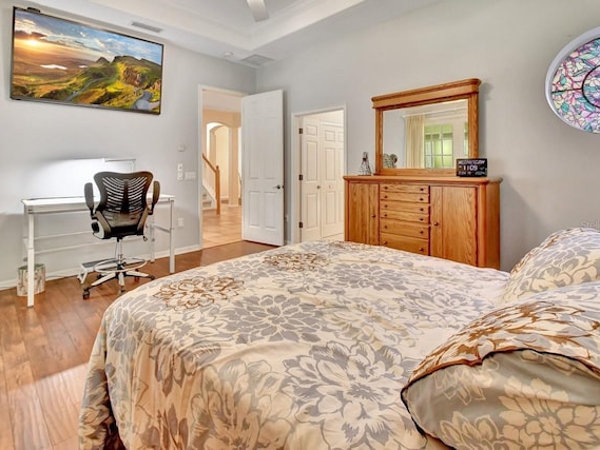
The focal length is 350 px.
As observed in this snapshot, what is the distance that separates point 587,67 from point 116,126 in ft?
15.4

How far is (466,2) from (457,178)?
1823mm

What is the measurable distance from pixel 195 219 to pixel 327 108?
2.44 metres

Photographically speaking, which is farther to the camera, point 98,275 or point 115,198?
point 98,275

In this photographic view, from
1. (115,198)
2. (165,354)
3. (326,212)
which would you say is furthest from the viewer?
(326,212)

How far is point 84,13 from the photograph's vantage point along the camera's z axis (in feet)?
12.2

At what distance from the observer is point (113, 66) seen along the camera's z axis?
13.1ft

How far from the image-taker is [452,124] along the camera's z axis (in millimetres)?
3619

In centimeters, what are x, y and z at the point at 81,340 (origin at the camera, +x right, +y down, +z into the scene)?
(-151, 80, 242)

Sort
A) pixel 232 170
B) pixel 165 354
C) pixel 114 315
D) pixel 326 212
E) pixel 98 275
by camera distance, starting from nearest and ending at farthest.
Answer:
pixel 165 354, pixel 114 315, pixel 98 275, pixel 326 212, pixel 232 170

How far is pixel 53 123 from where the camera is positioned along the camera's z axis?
3.70 metres

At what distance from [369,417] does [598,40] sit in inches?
142

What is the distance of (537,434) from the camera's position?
0.53m

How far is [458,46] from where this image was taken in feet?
11.8

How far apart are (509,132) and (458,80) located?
2.42 ft

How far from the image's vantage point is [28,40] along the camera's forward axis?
11.2 feet

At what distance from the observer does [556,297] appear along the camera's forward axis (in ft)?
2.61

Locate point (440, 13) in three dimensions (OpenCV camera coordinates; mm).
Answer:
(1454, -2200, 3696)

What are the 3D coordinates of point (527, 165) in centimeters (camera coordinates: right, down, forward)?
(209, -54, 328)

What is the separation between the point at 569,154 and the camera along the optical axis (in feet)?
10.0

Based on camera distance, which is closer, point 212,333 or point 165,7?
point 212,333

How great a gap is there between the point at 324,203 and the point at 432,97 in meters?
2.38
